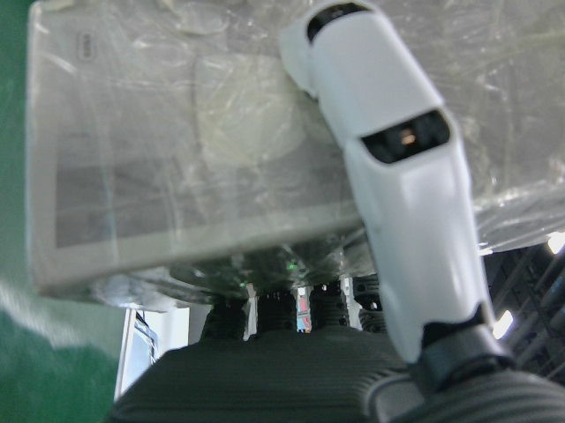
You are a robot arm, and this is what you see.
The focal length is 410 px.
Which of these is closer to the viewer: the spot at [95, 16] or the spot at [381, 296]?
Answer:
spot at [381, 296]
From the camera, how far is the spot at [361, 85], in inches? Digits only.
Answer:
2.8
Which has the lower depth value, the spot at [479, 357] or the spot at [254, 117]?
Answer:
spot at [479, 357]
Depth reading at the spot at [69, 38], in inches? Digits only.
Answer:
3.7
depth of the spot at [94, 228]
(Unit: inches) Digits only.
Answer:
3.3
